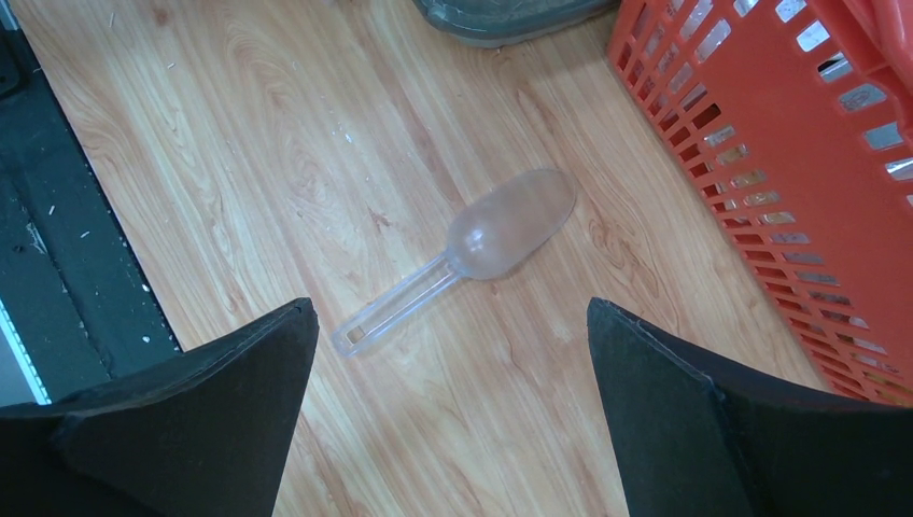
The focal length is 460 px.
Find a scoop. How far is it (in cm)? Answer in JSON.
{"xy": [505, 225], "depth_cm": 36.7}
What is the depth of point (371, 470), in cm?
38.7
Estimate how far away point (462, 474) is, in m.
0.38
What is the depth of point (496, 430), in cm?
38.3
